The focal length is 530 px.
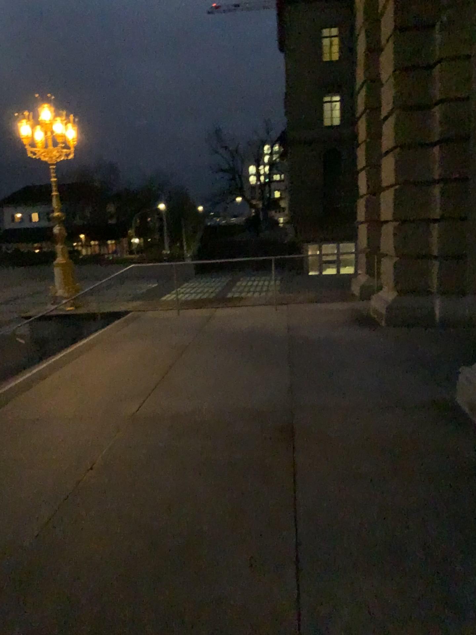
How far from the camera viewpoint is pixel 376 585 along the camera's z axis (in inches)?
88.8

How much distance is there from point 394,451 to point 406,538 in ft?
3.18

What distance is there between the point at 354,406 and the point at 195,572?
7.50 ft

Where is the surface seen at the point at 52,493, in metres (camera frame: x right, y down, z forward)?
(-1.11, 1.10, 3.18)

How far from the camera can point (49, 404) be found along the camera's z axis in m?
4.82

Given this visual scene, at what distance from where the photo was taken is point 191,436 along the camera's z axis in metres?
3.92

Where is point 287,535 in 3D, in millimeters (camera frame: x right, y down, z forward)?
(253, 1124, 2639)

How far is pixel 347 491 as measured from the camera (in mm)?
3021

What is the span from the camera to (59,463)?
3.58 meters

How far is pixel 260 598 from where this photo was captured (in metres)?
2.22

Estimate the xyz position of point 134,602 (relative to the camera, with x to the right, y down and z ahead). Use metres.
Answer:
(-0.43, 1.23, 2.23)

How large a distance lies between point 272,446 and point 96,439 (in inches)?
52.2

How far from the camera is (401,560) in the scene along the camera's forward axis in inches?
94.7

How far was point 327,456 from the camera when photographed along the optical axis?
3.48 metres

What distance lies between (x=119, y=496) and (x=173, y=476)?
0.37 m

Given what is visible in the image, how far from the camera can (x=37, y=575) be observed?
8.00ft
